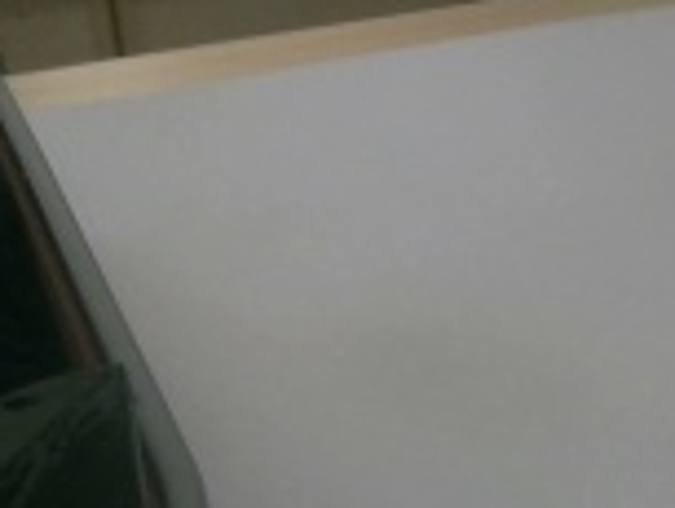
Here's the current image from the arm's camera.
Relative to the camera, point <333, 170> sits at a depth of 16 in.
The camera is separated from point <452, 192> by 15 in.
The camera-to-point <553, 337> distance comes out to 12 in.
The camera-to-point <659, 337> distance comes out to 12 in.
